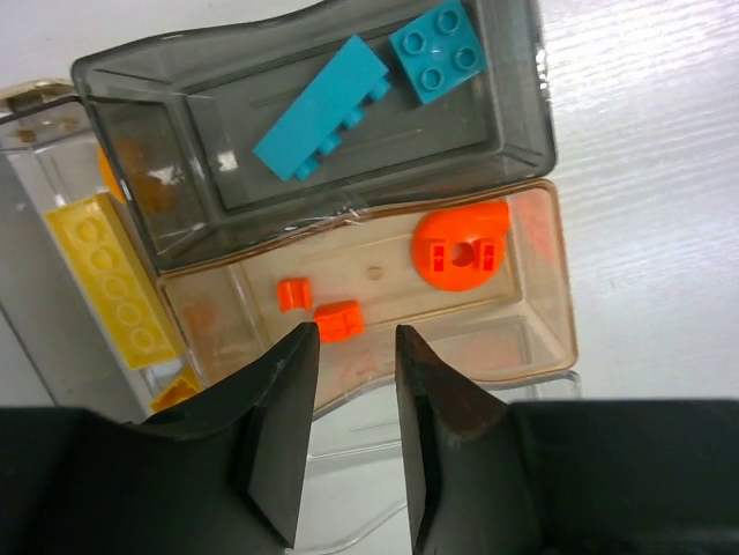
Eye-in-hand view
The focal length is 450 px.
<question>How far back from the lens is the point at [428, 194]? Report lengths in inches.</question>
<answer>Depth: 6.9 inches.</answer>
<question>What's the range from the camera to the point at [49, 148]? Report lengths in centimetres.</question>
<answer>Roughly 22.7 centimetres from the viewpoint.</answer>
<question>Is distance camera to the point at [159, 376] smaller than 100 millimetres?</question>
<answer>no</answer>
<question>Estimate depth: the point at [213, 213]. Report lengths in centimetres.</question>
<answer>Maybe 23.3 centimetres.</answer>
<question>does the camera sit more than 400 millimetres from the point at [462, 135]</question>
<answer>no</answer>
